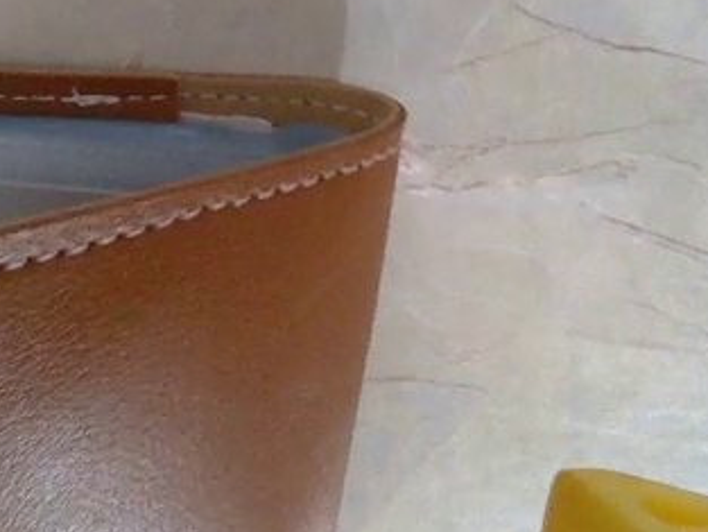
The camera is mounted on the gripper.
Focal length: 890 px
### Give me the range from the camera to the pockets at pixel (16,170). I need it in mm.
110 mm.

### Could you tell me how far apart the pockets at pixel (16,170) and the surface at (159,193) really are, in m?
0.04 m.

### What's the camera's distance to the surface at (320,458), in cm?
11 cm.

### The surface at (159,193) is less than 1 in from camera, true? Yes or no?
No.

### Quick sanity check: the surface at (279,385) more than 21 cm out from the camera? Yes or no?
No.

